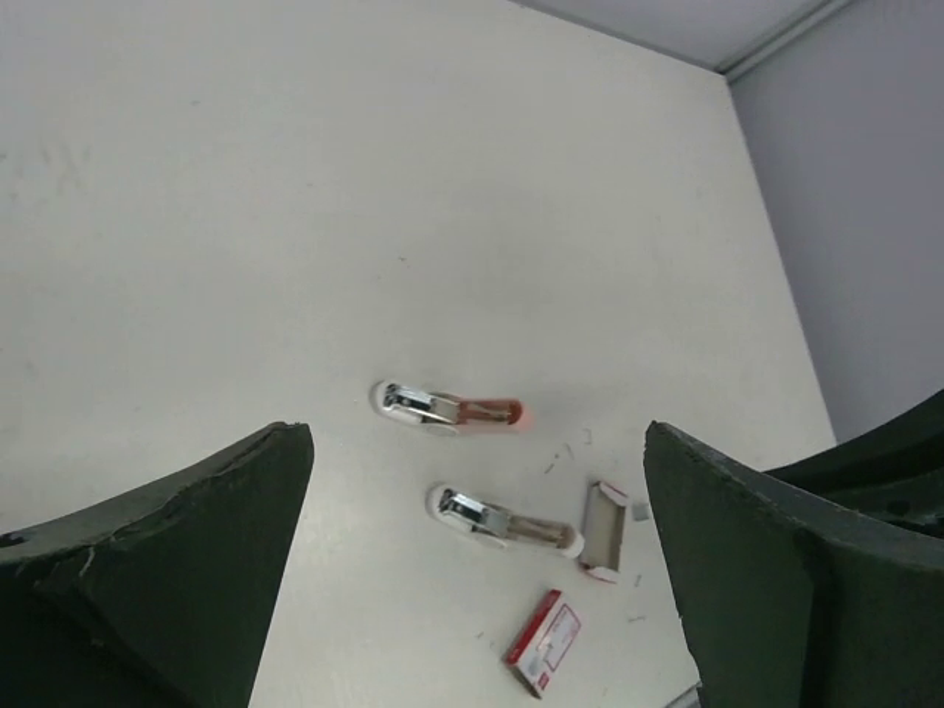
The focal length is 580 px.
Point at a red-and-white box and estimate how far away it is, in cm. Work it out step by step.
Position in the image: (536, 655)
Edges: (521, 680), (571, 604)
Size in pixels = sqrt((571 - 521)^2 + (680 - 604)^2) = 91 px
Actual size ≈ 6.7 cm
Depth = focal length * actual size / size in pixels = 580 * 6.7 / 91 = 42.7 cm
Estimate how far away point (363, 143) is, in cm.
45.7
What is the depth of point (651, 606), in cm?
51.6
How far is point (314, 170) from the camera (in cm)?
42.8
